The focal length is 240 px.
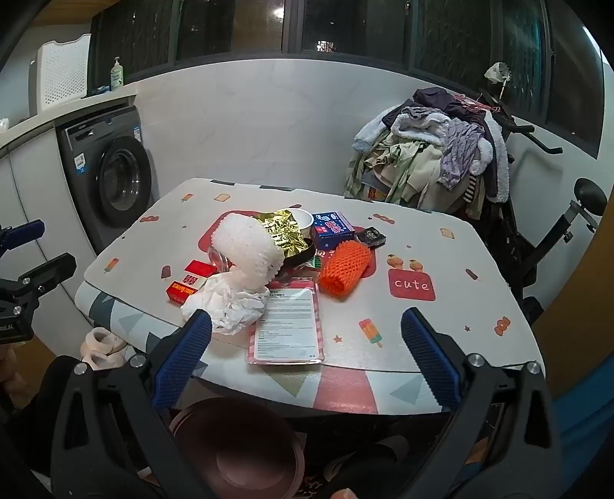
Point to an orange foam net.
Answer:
(343, 269)

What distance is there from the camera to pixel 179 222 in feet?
1.776

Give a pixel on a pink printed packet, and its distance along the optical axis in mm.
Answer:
(288, 326), 332 mm

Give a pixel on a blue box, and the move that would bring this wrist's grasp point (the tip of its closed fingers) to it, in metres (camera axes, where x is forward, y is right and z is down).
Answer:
[331, 228], offset (0.358, 0.049, -0.072)

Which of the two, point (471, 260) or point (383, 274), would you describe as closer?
point (383, 274)

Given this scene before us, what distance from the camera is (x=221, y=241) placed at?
35.5cm

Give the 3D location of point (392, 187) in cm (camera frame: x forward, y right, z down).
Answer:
(86.4, 33.2, -22.9)

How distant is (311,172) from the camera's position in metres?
1.334

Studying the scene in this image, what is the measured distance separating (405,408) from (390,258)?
1.000ft

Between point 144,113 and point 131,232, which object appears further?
point 144,113

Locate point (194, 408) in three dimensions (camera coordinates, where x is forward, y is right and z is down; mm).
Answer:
(340, -219, 316)

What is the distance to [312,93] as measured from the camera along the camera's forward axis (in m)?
1.057

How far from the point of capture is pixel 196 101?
3.305 feet

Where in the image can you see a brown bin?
[238,449]

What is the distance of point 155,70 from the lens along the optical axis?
0.896m

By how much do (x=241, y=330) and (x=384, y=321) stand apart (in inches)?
8.72

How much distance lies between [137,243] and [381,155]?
968 millimetres

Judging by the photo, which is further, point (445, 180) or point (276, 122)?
point (276, 122)

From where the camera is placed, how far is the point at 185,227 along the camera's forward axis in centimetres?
52.5

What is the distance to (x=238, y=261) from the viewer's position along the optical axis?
34.2 cm

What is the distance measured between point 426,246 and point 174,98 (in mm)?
1387
